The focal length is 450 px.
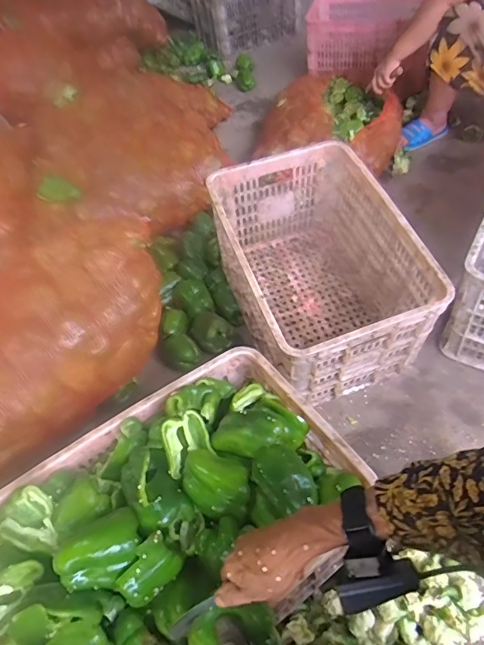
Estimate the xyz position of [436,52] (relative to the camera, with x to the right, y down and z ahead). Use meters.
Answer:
(0.768, -1.062, 1.763)

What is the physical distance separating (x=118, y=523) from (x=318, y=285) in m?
0.905

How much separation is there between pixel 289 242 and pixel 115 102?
1071 millimetres

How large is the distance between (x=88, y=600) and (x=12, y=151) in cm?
131.6

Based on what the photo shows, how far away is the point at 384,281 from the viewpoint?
117.2cm

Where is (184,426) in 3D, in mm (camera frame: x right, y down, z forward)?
(-86, 157, 689)

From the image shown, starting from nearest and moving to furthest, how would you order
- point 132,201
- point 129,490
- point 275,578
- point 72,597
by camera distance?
point 275,578 < point 72,597 < point 129,490 < point 132,201

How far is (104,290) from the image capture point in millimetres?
977

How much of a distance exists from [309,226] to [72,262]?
2.485 ft

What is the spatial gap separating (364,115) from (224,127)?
70.9cm

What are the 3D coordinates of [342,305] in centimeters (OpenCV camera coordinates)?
(28.5, -4.9, 126.9)

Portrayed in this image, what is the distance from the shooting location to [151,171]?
1561 millimetres

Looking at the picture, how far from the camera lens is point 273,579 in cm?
42.0

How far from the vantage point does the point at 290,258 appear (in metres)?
1.386

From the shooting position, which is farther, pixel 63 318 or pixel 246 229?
pixel 246 229

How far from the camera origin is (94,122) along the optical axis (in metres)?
1.814

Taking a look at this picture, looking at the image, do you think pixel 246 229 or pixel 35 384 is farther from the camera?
pixel 246 229

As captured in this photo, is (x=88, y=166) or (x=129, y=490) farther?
(x=88, y=166)

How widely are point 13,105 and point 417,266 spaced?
1.911 m

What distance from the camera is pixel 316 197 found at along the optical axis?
1.333 m

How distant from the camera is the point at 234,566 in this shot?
1.491ft

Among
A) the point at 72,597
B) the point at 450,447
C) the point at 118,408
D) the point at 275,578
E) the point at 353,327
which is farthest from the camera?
the point at 353,327

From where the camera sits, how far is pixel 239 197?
4.027 ft
